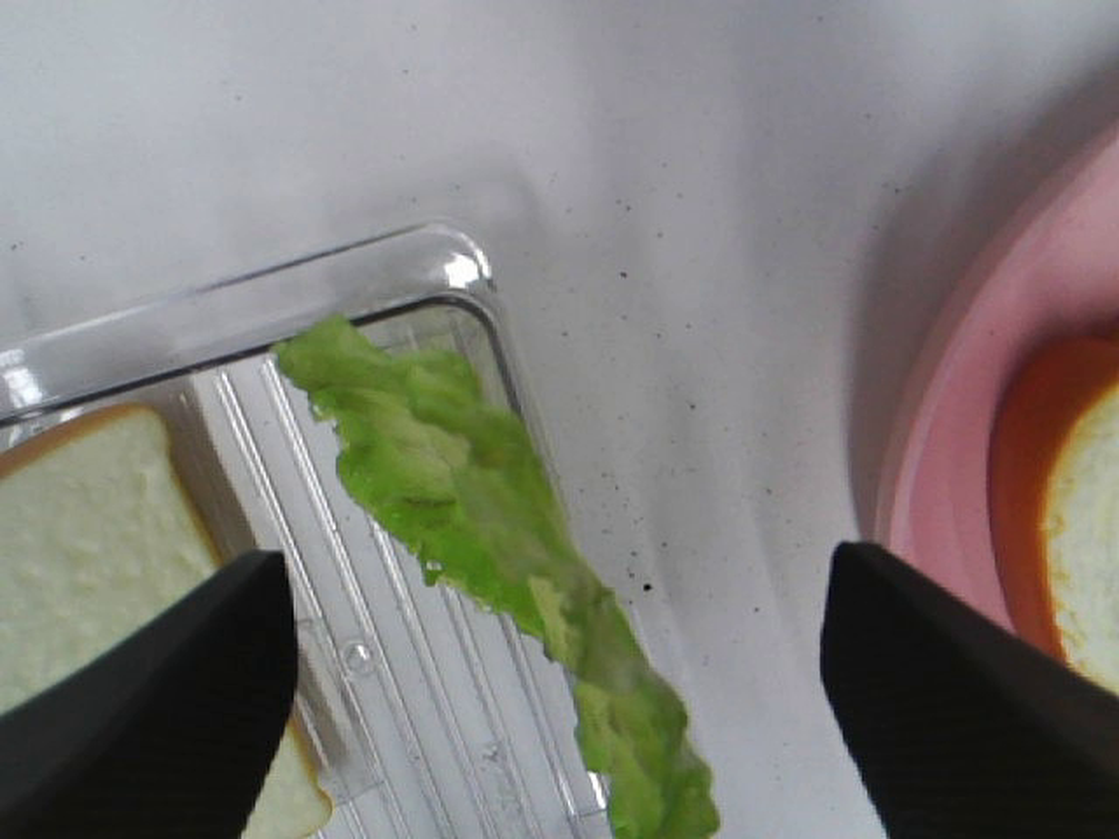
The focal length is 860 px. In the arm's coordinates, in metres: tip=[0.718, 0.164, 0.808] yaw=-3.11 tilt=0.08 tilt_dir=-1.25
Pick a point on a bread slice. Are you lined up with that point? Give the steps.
Bread slice: at (107, 542)
Where the gripper would land: (558, 422)
Gap right in the image ≈ -0.089 m
Gap up in the image ≈ -0.016 m
Image right, in the arm's axes = (cos(yaw), sin(yaw)) = (cos(-3.11), sin(-3.11)) = (-1.000, -0.032)
Image up, in the arm's axes = (-sin(yaw), cos(yaw)) = (0.032, -1.000)
Move = gap right · image right + gap up · image up = -0.089 · (-1.000, -0.032) + (-0.016) · (0.032, -1.000) = (0.088, 0.019) m
Goal = tip + move = (0.718, 0.164) + (0.088, 0.019) = (0.806, 0.183) m
Distance to move = √(0.088² + 0.019²) = 0.090 m
Lined up (within 0.02 m)? 0.090 ≥ 0.02, so no
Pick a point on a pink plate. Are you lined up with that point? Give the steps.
Pink plate: at (1042, 284)
Where the gripper would land: (558, 422)
Gap right in the image ≈ 0.098 m
Gap up in the image ≈ 0.036 m
Image right, in the arm's axes = (cos(yaw), sin(yaw)) = (cos(-3.11), sin(-3.11)) = (-1.000, -0.032)
Image up, in the arm's axes = (-sin(yaw), cos(yaw)) = (0.032, -1.000)
Move = gap right · image right + gap up · image up = 0.098 · (-1.000, -0.032) + 0.036 · (0.032, -1.000) = (-0.097, -0.039) m
Goal = tip + move = (0.718, 0.164) + (-0.097, -0.039) = (0.621, 0.125) m
Distance to move = √((-0.097)² + (-0.039)²) = 0.105 m
Lined up (within 0.02 m)? 0.105 ≥ 0.02, so no
